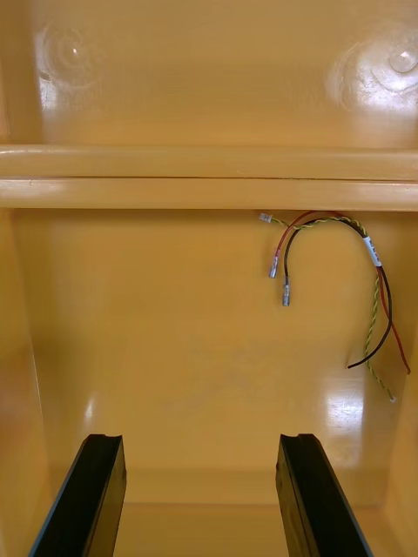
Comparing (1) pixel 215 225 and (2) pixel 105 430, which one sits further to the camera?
(2) pixel 105 430

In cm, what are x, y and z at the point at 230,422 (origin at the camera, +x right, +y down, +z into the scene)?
(2.4, 12.1, 28.8)

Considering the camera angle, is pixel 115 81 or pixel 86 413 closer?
pixel 115 81

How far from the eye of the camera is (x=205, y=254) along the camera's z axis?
0.249 meters

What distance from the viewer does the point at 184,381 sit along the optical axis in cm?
27.7

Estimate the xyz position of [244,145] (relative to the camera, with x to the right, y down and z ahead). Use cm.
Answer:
(2.8, -8.8, 22.8)

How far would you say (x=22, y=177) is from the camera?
17.3 cm

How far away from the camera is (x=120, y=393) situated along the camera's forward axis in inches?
11.02

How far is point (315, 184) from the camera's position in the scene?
17.5 centimetres

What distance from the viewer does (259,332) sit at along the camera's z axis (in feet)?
0.872

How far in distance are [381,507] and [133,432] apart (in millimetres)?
234

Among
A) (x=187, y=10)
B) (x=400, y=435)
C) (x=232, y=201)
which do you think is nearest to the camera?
(x=232, y=201)

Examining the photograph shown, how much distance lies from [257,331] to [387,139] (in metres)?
0.161

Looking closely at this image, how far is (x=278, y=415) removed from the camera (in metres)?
0.286

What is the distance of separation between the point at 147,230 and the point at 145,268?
28 millimetres

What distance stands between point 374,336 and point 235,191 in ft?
0.572

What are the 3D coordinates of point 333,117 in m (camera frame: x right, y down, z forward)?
(0.087, -0.106, 0.224)

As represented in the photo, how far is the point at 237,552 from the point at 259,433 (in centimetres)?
9.6

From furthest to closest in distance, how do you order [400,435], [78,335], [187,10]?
[400,435], [78,335], [187,10]

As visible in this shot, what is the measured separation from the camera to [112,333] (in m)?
0.266

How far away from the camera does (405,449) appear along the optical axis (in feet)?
0.923

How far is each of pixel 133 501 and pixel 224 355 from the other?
16.9 centimetres

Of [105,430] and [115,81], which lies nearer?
[115,81]
